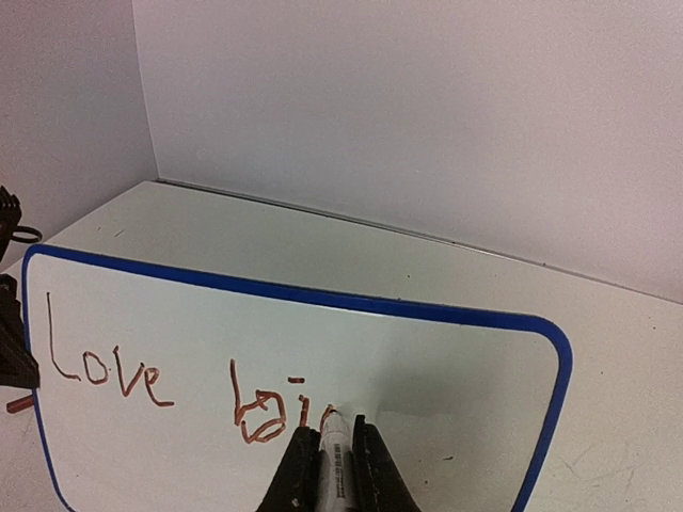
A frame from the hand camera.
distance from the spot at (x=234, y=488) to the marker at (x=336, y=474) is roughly 11.1 cm
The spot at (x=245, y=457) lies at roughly 14.6 cm from the camera.
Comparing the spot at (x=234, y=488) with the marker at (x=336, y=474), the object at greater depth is the spot at (x=234, y=488).
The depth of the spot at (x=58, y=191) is 59.0 cm.
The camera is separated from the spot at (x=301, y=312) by 13.9 cm.
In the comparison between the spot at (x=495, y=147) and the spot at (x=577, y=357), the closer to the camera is the spot at (x=577, y=357).
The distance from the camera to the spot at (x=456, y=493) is 12.7 cm.
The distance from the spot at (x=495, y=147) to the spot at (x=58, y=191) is 79.3 cm.
